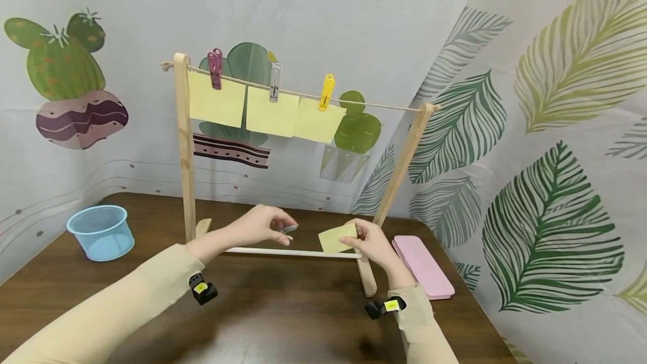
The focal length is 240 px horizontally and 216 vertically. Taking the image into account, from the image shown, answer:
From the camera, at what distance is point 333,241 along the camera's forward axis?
19.06 inches

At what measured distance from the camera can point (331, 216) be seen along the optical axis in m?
0.84

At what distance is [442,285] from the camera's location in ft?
1.94

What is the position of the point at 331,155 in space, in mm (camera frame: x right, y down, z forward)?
(19, -80, 634)

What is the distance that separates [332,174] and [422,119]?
335 mm

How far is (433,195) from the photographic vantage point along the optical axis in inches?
30.43

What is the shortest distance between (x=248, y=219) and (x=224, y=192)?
0.37 metres

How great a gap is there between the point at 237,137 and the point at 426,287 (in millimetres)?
624

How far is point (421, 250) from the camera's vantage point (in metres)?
0.67

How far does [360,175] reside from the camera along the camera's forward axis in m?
0.69

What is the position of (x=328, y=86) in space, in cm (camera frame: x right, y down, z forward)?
(0.6, -15.3, 34.4)

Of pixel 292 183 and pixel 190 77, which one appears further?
pixel 292 183

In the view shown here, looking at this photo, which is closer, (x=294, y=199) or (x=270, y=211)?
(x=270, y=211)

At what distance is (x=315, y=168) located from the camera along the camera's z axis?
0.67 metres

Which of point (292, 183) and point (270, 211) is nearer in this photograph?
point (270, 211)

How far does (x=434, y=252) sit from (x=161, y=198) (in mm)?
826

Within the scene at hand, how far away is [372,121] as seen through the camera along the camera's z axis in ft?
1.89

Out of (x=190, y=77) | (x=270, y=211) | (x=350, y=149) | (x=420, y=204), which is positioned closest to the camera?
(x=190, y=77)

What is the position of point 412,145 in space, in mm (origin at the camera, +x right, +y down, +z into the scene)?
(156, -72, 421)

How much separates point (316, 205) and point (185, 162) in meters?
0.45

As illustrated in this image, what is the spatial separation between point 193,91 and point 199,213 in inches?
18.74

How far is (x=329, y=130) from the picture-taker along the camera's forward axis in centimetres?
40.7

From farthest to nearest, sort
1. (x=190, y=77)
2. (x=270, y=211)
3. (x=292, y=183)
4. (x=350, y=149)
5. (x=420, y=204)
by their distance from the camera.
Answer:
1. (x=420, y=204)
2. (x=292, y=183)
3. (x=350, y=149)
4. (x=270, y=211)
5. (x=190, y=77)
